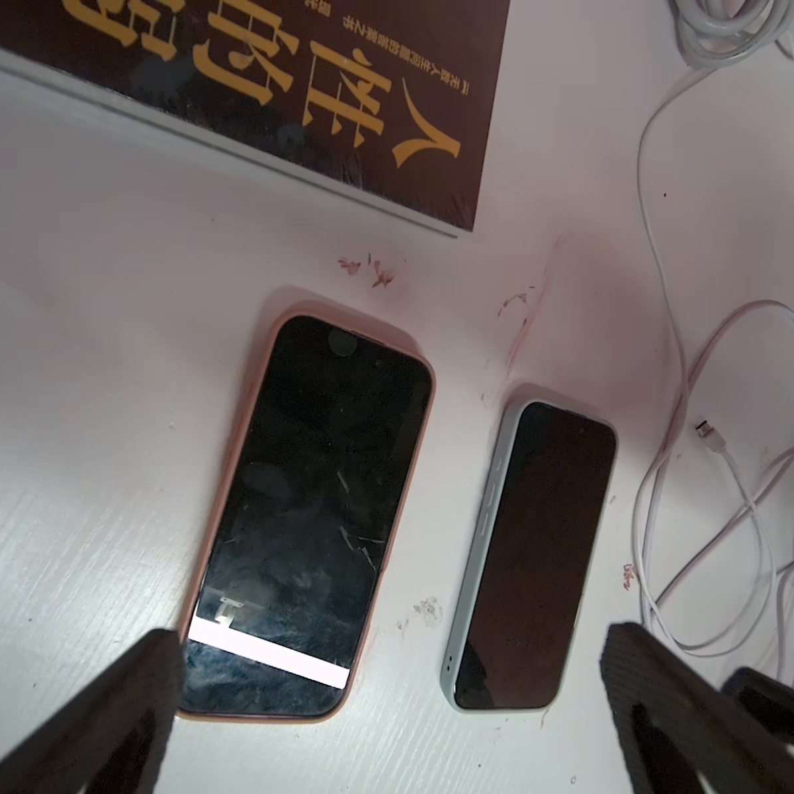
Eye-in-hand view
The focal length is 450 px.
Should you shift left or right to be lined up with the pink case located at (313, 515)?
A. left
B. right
A. left
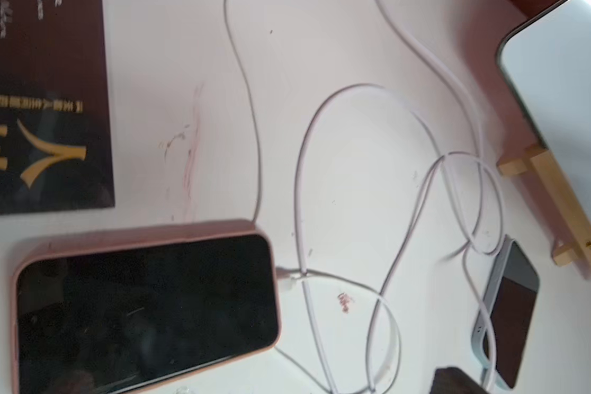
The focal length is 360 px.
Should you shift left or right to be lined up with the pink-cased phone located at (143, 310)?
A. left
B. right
A. left
